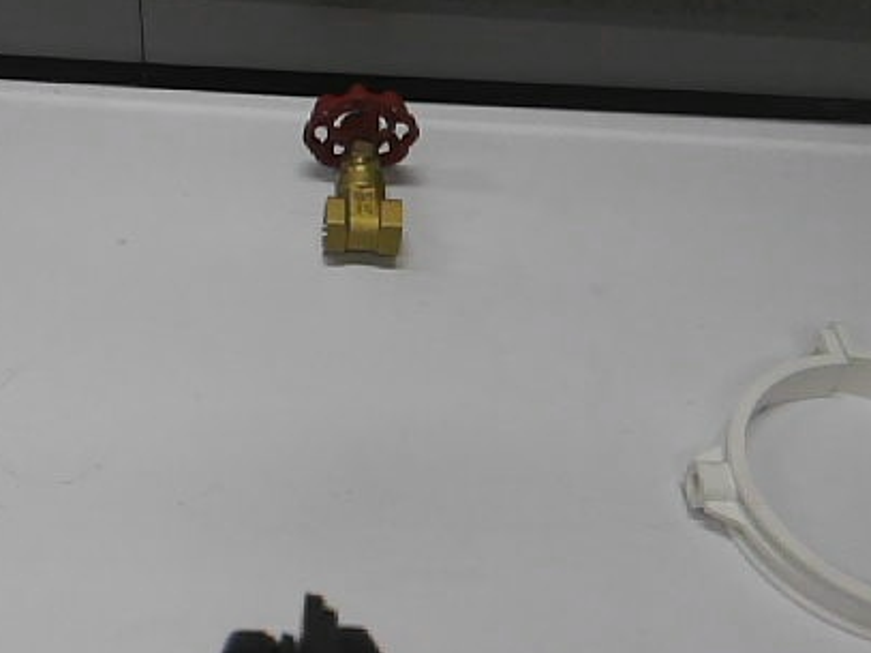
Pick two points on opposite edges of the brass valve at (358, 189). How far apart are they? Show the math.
True span ≈ 7.4 cm
Edge pixels: (356, 250), (363, 85)
Span in the image = sqrt((363 - 356)^2 + (250 - 85)^2) = 165 px
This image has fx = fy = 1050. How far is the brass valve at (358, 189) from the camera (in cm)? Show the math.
Distance from the camera = focal length * true span / span in the image = 1050 * 7.4 / 165 = 47.1 cm
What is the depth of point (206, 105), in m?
0.533
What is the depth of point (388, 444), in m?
0.408
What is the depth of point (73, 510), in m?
0.381
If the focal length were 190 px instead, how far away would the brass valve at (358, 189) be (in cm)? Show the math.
Distance from the camera = focal length * true span / span in the image = 190 * 7.4 / 165 = 8.5 cm
